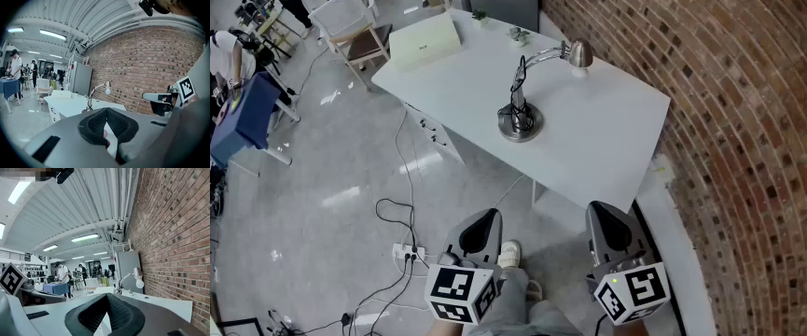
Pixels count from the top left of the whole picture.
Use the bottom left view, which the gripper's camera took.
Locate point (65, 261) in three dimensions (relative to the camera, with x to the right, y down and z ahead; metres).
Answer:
(-3.139, 0.678, 4.763)

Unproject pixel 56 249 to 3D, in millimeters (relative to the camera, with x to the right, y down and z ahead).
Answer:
(-3444, -254, 4168)

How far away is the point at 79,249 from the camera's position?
14.788 ft

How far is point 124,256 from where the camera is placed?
1.508 m

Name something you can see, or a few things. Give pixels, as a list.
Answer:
- bulb (140, 283)

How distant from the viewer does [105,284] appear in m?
3.470

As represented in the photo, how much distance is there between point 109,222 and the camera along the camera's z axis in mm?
2325

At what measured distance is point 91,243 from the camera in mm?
4214

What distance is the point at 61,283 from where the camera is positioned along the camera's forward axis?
1969mm

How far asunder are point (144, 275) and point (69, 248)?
4682 mm

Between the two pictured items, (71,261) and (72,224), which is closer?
(72,224)

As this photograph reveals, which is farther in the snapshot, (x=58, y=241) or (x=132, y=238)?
(x=58, y=241)

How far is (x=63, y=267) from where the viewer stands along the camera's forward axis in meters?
2.268

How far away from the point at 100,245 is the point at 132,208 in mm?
3106

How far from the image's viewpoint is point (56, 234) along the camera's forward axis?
2.709m

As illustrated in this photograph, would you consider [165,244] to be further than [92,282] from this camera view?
No

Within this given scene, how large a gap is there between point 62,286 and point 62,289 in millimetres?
121

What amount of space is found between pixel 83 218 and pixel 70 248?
294.6cm
